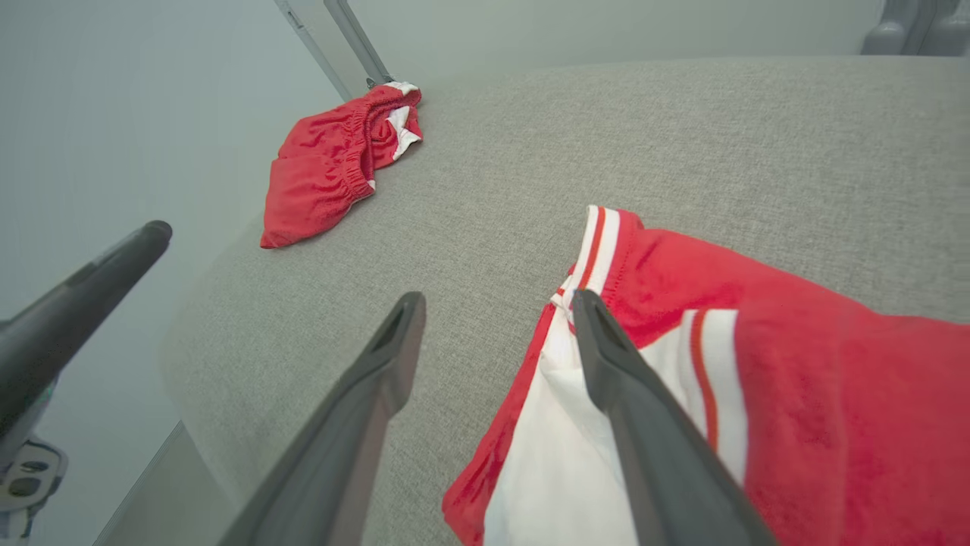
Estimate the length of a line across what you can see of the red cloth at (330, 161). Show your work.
Real size ≈ 21.6 cm
Opposite edges: (264, 217), (417, 89)
Apparent size = √((417 − 264)² + (217 − 89)²) = 199 px
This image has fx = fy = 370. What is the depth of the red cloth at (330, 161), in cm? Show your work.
Distance = focal length × real size / apparent size = 370 × 21.6 / 199 = 40.2 cm
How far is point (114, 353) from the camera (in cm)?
58.2
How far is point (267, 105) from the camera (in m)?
0.690
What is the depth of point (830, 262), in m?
0.160
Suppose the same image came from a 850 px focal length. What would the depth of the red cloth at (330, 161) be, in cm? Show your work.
Distance = focal length × real size / apparent size = 850 × 21.6 / 199 = 92.3 cm
